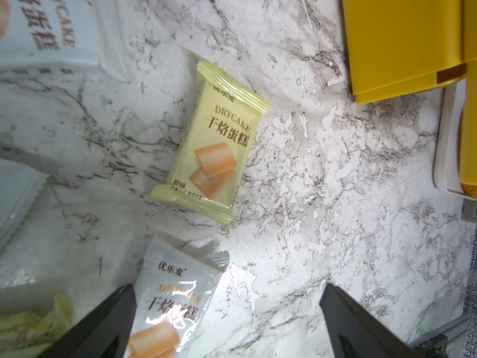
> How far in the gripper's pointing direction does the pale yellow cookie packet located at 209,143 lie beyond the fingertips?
That'd be 2.0 inches.
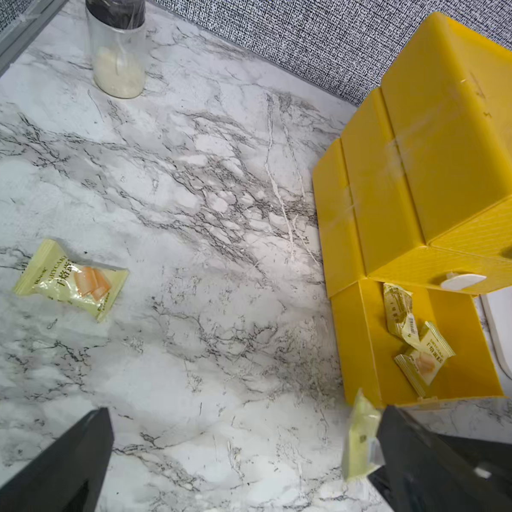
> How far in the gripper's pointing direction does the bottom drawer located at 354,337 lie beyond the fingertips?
That'd be 7.3 inches.
